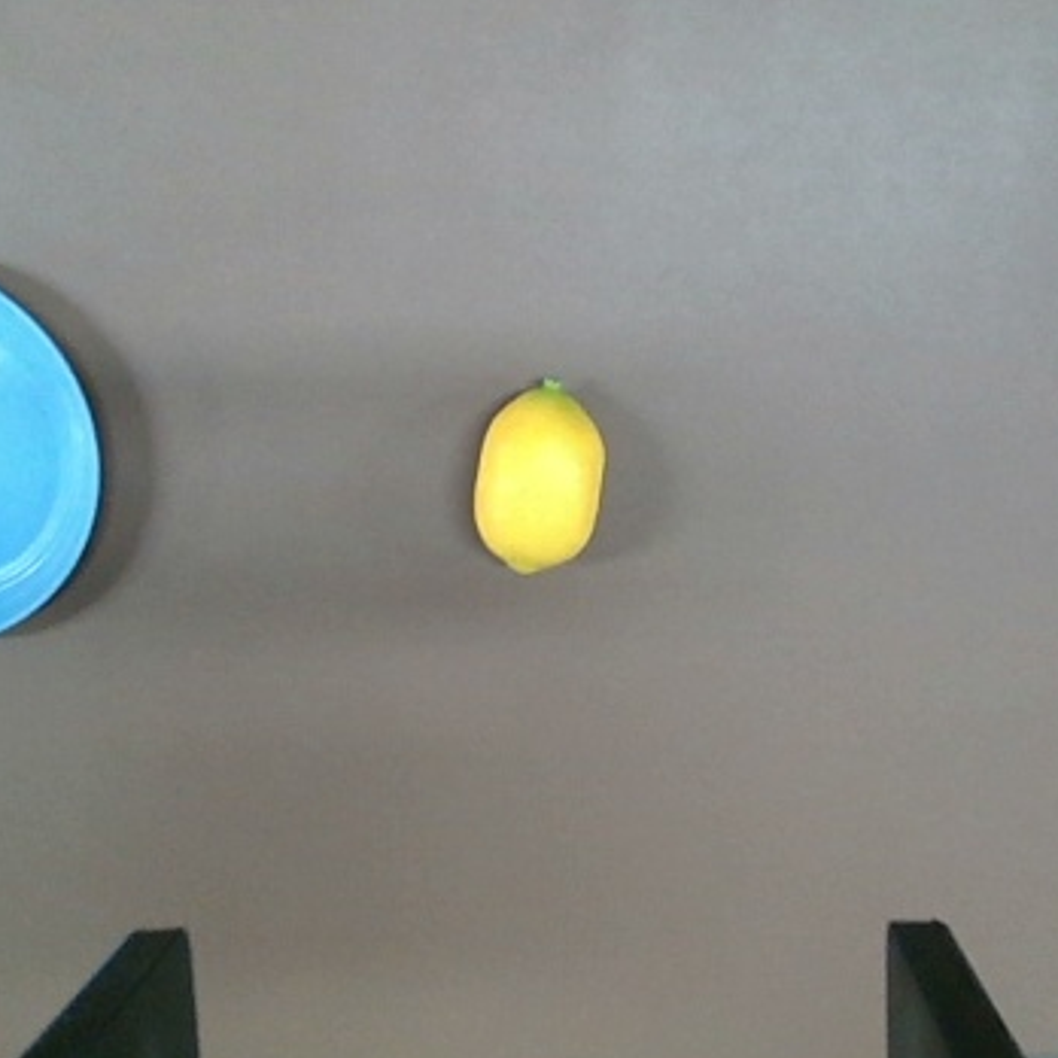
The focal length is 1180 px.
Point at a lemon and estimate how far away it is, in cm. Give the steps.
Position in the image: (539, 475)
Edges: (528, 574), (552, 381)
Apparent span = sqrt((552 - 528)**2 + (574 - 381)**2) = 194 px
Physical span ~ 9.3 cm
Distance = focal length * physical span / apparent span = 1180 * 9.3 / 194 = 56.6 cm
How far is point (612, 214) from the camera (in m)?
0.578
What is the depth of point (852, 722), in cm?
63.2
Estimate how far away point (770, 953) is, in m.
0.662
